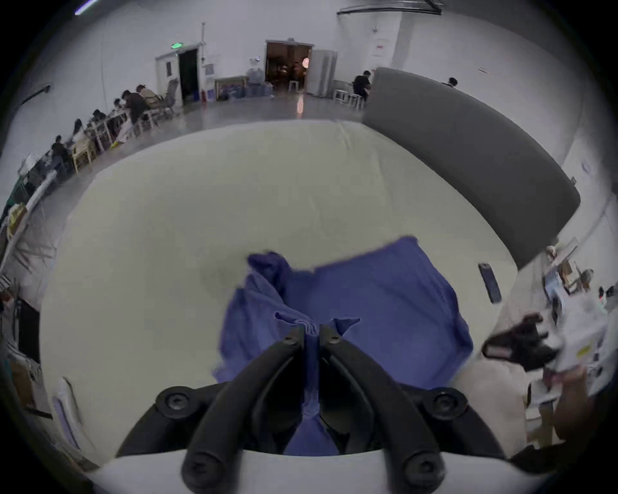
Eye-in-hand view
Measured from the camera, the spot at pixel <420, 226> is 19.9 inches away.
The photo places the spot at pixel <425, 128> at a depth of 29.9 inches.
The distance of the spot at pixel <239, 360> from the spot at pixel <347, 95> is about 260.3 inches.
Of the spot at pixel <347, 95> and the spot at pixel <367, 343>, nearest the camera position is the spot at pixel <367, 343>.
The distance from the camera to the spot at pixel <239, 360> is 9.7 inches.
